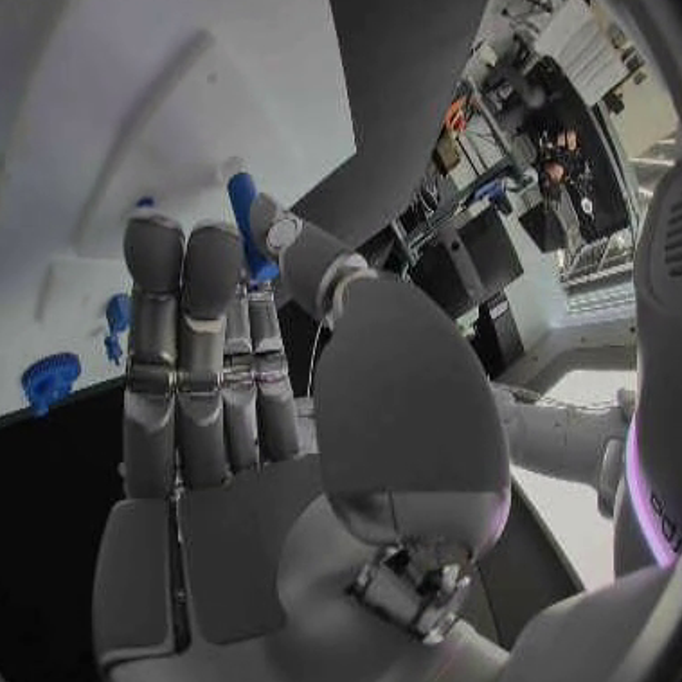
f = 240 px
Of point x=468, y=270 and point x=434, y=89, nearest the camera position is point x=434, y=89.
Of point x=378, y=130 and point x=152, y=83, the one nearer the lens is point x=152, y=83.
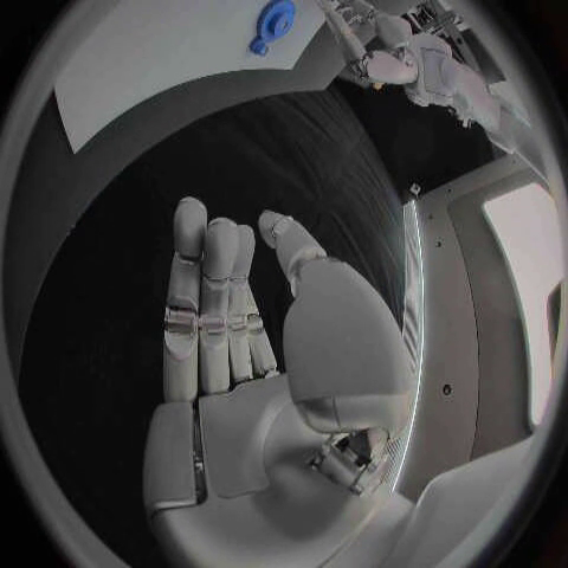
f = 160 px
Of point x=344, y=232 and point x=385, y=264, nearest the camera position is point x=344, y=232.
Of point x=376, y=273 and point x=410, y=310, the one nearer the lens is point x=376, y=273.
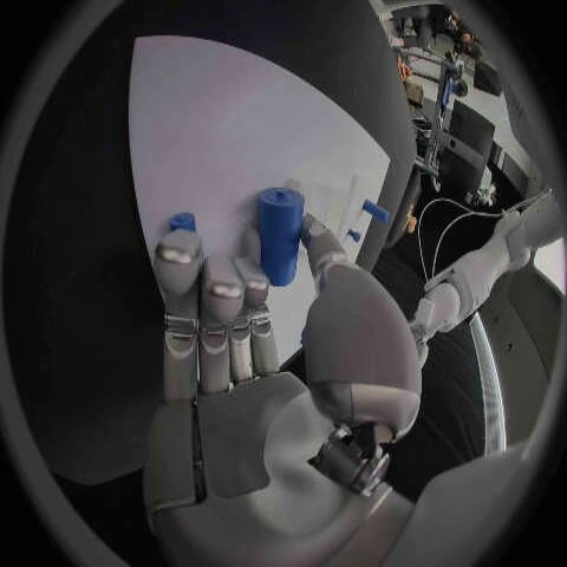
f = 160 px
Of point x=412, y=253 and point x=369, y=123, nearest the camera position is point x=369, y=123.
Of point x=236, y=170 and point x=411, y=254, the one nearer the lens is point x=236, y=170.
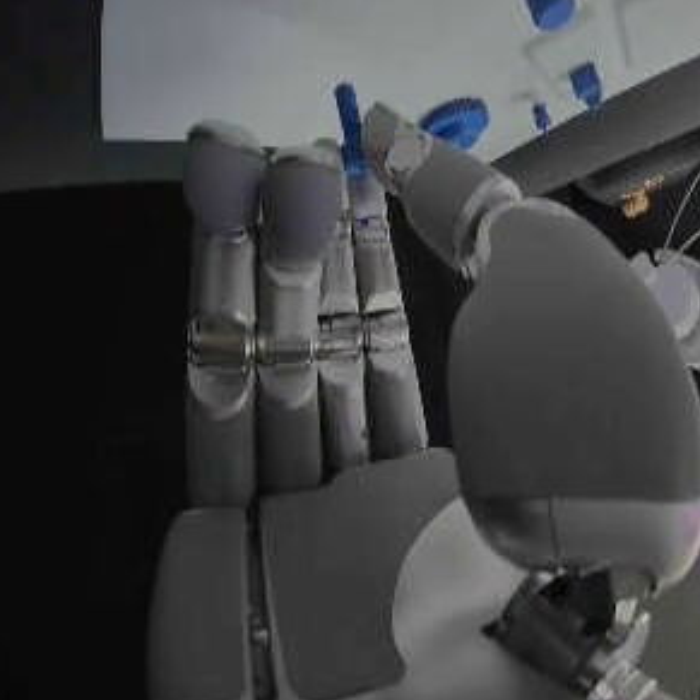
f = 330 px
Of point x=511, y=99 and point x=164, y=27, nearest the camera position is point x=164, y=27.
Of point x=614, y=135 and point x=313, y=61, the one nearer the lens is point x=313, y=61.
